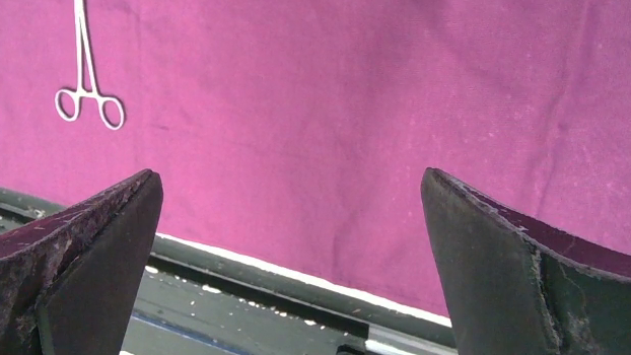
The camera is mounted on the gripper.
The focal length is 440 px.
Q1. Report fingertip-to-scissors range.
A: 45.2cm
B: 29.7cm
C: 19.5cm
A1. B

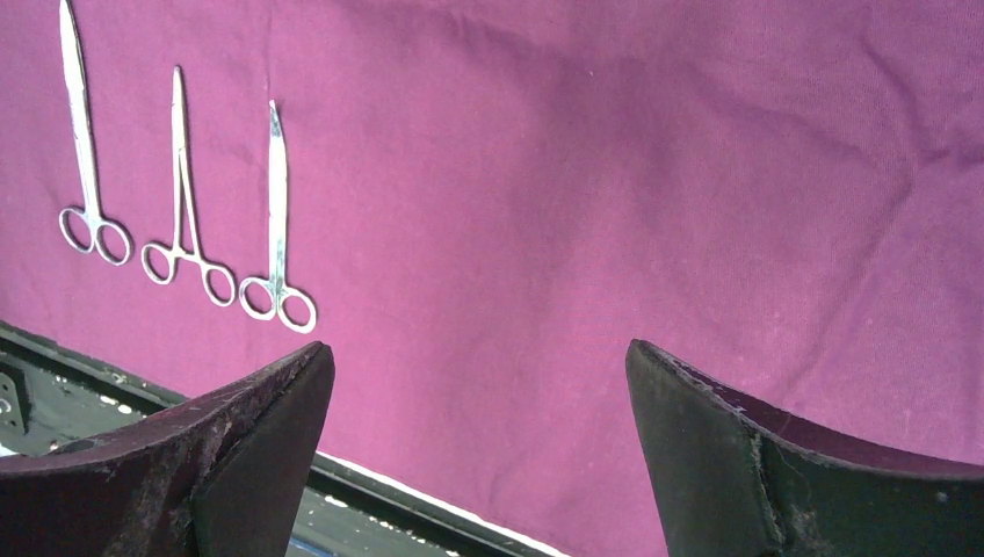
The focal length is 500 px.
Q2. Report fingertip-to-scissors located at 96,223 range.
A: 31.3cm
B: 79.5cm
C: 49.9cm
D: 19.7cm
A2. A

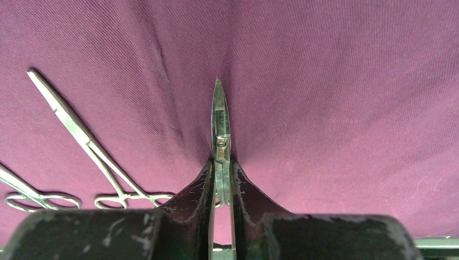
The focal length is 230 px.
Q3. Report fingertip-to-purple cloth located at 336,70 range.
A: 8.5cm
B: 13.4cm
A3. A

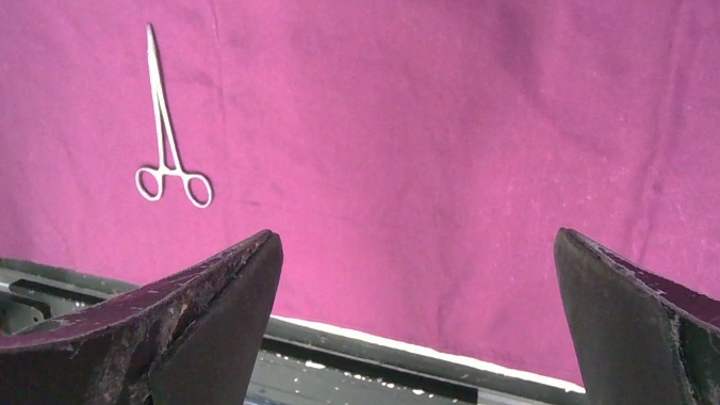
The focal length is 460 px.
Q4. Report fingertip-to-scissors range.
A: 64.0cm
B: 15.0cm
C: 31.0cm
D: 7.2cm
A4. C

